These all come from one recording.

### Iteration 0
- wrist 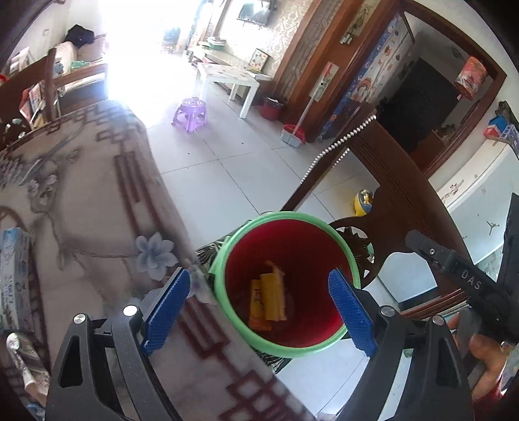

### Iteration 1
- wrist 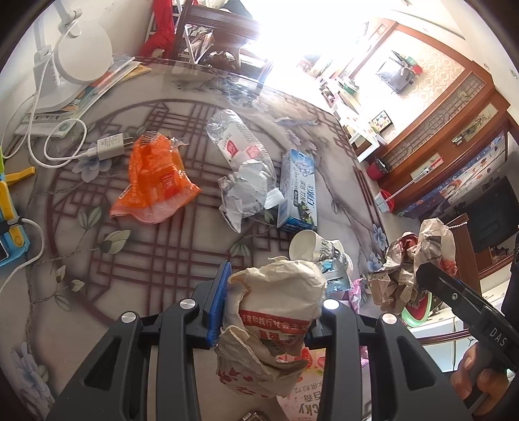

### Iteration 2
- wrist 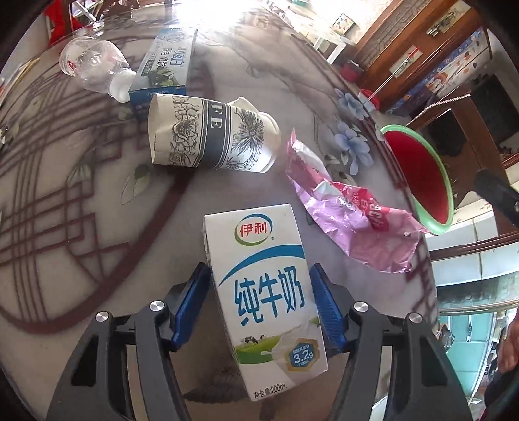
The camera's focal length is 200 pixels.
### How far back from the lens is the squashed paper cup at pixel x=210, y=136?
approximately 0.11 meters

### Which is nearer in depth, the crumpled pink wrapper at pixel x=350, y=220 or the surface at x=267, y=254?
the surface at x=267, y=254

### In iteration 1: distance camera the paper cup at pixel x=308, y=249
approximately 0.25 meters

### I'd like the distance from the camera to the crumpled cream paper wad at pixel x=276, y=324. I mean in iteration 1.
approximately 0.07 meters

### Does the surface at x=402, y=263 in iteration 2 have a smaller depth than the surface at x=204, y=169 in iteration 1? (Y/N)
Y

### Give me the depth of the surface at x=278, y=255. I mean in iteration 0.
approximately 0.44 meters

